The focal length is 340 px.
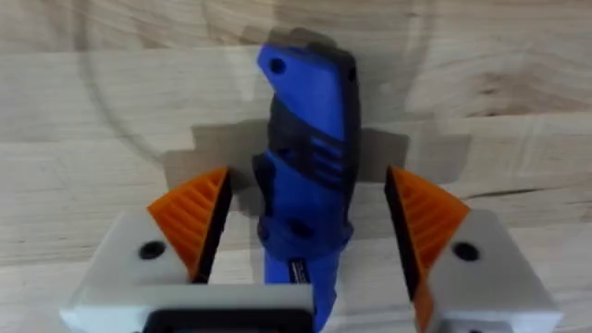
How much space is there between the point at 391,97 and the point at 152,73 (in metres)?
0.124

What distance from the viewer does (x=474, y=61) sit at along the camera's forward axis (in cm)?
17.8

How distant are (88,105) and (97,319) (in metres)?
0.106

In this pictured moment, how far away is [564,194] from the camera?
23.4 cm

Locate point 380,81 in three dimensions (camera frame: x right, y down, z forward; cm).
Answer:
(4.2, -4.2, 17.9)

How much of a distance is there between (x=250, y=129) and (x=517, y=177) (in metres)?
0.176

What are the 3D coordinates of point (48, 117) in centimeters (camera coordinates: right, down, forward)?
(-12.8, -2.3, 17.2)

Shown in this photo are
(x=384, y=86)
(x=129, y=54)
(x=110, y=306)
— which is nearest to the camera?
(x=110, y=306)

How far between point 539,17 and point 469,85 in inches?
1.74

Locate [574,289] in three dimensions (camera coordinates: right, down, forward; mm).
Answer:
(239, 112, 295)

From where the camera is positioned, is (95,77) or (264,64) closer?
(264,64)

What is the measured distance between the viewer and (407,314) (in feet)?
0.949

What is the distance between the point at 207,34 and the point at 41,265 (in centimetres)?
19.1

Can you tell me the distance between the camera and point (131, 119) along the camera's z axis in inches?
6.98

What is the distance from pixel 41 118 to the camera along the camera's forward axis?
0.173 metres

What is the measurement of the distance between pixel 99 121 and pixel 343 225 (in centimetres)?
14.2

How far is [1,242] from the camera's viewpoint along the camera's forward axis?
211 millimetres

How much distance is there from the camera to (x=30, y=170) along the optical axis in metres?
0.187

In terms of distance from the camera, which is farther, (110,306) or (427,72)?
(427,72)

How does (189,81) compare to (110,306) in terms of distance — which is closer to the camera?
(110,306)

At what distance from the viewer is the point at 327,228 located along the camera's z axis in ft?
0.582

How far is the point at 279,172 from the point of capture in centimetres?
16.4

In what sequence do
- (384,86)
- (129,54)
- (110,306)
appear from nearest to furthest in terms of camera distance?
(110,306)
(129,54)
(384,86)
